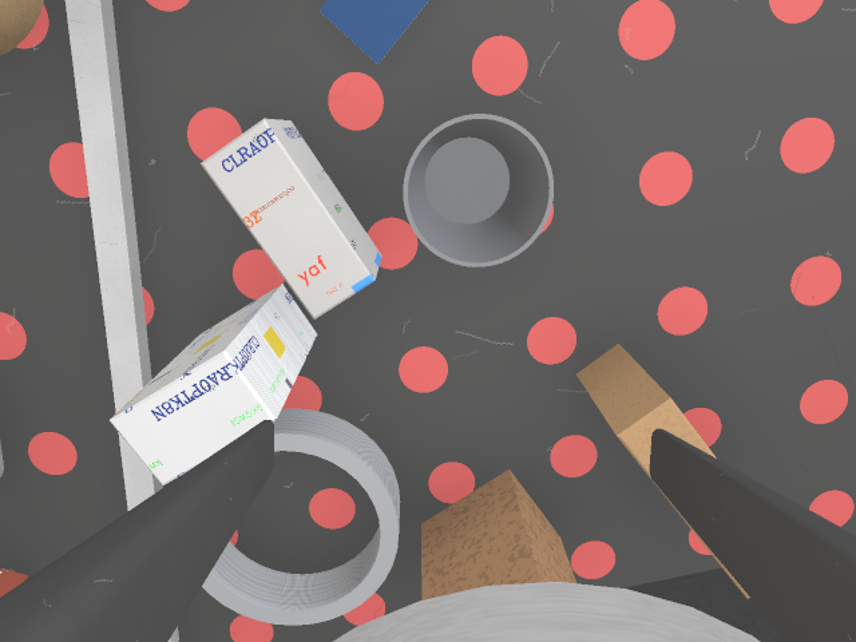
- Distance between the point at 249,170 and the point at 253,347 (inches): 2.2
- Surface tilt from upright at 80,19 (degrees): 90
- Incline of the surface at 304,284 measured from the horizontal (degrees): 0
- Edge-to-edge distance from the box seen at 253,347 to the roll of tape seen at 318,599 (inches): 0.6
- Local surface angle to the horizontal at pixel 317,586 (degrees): 90
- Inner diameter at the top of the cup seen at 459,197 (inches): 1.7
